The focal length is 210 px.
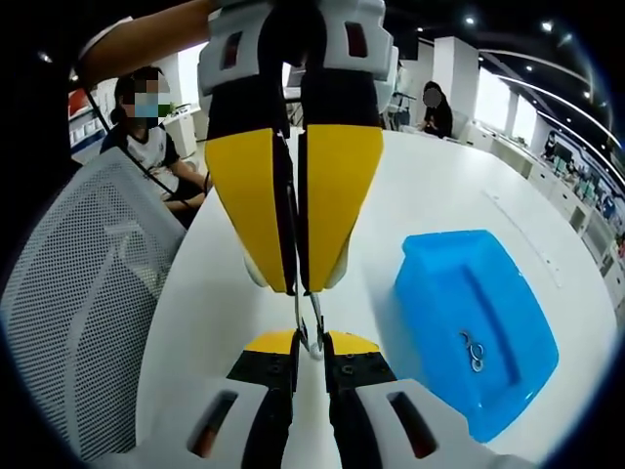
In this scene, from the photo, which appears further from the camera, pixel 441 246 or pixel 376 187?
pixel 376 187

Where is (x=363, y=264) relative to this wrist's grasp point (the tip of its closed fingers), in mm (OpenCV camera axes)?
(45, -36, 78)

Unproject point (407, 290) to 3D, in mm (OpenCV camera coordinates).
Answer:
(77, 43, 154)

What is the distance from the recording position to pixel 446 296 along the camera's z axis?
166 millimetres

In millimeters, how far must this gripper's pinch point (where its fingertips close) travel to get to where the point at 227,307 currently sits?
89

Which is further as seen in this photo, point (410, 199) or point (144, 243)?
point (410, 199)

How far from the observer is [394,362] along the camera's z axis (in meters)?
0.13

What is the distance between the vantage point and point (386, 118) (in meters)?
1.95

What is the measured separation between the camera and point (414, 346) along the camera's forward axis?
136mm

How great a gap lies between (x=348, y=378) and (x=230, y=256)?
7.10 inches

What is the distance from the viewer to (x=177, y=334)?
0.14m

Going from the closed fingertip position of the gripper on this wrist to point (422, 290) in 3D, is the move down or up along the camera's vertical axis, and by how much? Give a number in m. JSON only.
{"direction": "up", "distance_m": 0.024}

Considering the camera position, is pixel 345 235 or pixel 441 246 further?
pixel 441 246

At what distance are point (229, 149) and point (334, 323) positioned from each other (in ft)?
0.48

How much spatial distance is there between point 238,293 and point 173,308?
70 mm

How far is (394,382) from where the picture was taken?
5.7 centimetres

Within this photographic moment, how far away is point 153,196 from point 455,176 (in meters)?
0.58

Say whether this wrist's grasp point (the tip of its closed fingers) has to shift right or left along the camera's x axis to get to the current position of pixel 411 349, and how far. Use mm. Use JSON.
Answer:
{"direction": "right", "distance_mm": 73}

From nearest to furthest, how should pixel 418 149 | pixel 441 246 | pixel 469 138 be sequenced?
pixel 441 246, pixel 418 149, pixel 469 138

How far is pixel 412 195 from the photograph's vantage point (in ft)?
1.01

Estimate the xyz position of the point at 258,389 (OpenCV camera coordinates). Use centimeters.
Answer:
(-1.9, 5.0, 5.4)

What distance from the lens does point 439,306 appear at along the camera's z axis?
4.32 inches

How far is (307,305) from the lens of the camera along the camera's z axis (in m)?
0.17

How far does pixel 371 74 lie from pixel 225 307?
188mm

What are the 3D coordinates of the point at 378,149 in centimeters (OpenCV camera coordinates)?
(1.7, -2.3, 4.8)

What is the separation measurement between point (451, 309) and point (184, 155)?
3.56 m

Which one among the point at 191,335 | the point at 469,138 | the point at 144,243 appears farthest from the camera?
the point at 469,138
